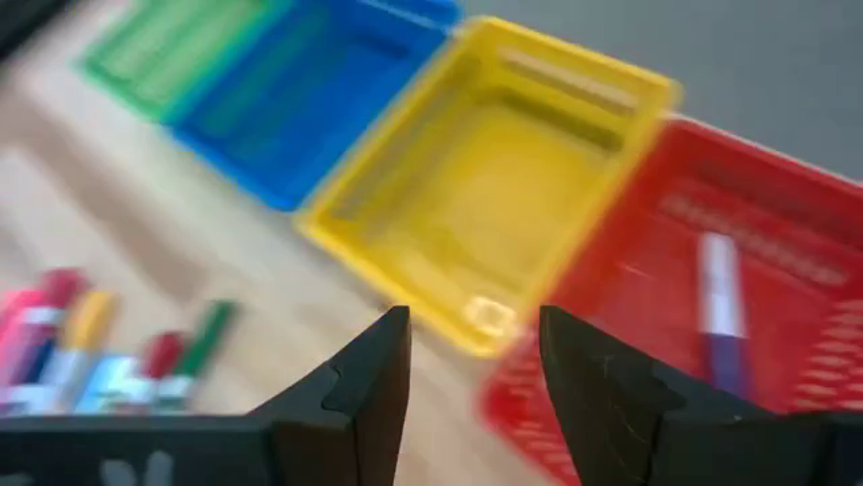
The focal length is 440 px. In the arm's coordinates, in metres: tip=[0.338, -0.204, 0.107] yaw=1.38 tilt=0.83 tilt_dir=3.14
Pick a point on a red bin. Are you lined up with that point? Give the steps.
Red bin: at (782, 270)
Where the gripper would land if lowered straight down: (494, 364)
Error right in the picture: about 0.134 m
Error up in the picture: about 0.047 m
Picture right, in the arm's axes = (cos(yaw), sin(yaw)) = (cos(1.38), sin(1.38)) = (0.190, 0.982)
Picture up, in the arm's axes = (-sin(yaw), cos(yaw)) = (-0.982, 0.190)
Move = error right * picture right + error up * picture up = 0.134 * (0.190, 0.982) + 0.047 * (-0.982, 0.190) = (-0.021, 0.141) m
Target = tip + move = (0.338, -0.204) + (-0.021, 0.141) = (0.317, -0.063) m
Length of the move = sqrt((-0.021)^2 + 0.141^2) = 0.143 m
Lined up (within 0.02 m)? 0.143 >= 0.02, so no
